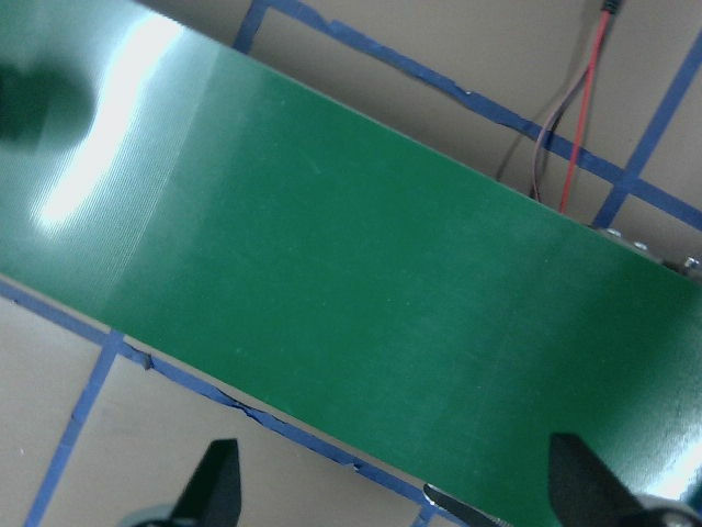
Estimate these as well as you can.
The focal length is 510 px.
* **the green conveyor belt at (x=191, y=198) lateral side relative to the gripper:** left
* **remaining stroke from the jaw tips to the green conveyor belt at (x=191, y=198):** 91 mm
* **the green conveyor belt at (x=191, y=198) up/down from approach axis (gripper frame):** 79 mm up
